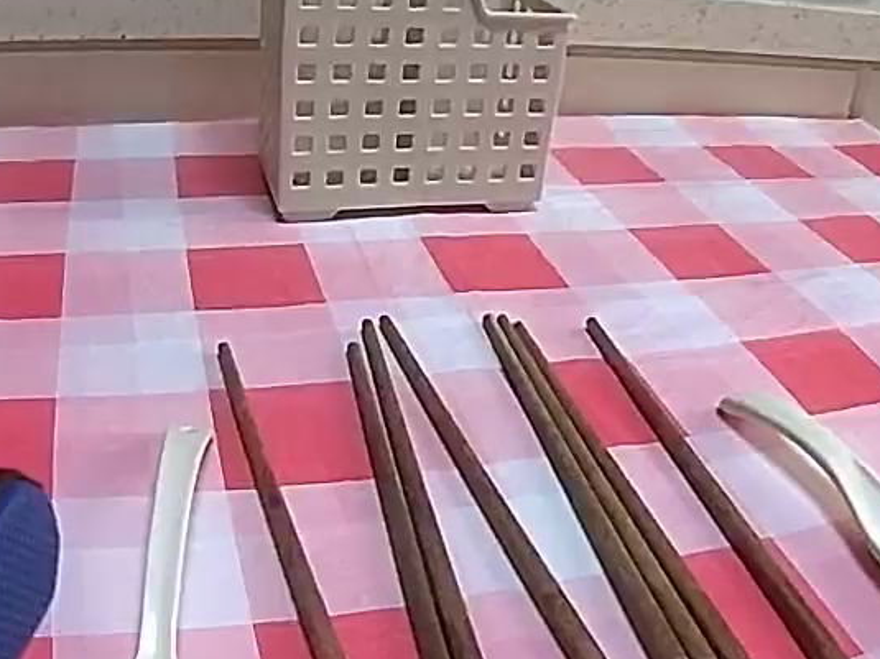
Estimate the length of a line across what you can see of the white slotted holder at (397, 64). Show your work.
Physical size ≈ 15.1 cm
Edge pixels: (263, 61), (567, 58)
Apparent size = √((567 − 263)² + (61 − 58)²) = 304 px
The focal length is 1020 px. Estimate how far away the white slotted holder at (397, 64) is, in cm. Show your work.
Distance from the camera = focal length × physical size ÷ apparent size = 1020 × 15.1 ÷ 304 = 50.7 cm
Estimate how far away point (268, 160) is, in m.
0.50
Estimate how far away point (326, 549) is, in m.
0.29
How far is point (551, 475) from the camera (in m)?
0.34
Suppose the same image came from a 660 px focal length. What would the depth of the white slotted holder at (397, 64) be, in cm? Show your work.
Distance from the camera = focal length × physical size ÷ apparent size = 660 × 15.1 ÷ 304 = 32.8 cm
